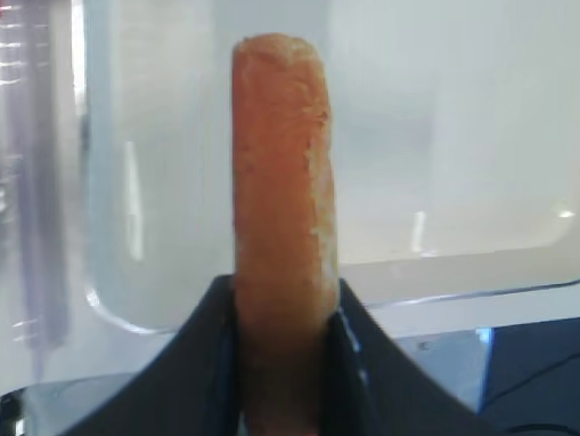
<question>Looking at this photo, what's the depth of the surface at (258, 89)? Tell me briefly.</question>
<answer>Roughly 9.4 cm.</answer>
<question>For this image, determine the depth of the surface at (23, 188). Tell me briefly.</question>
<answer>About 22.2 cm.</answer>
<question>At what distance from the camera does the surface at (23, 234) appear? Tell me briefly.</question>
<answer>Around 22.9 cm.</answer>
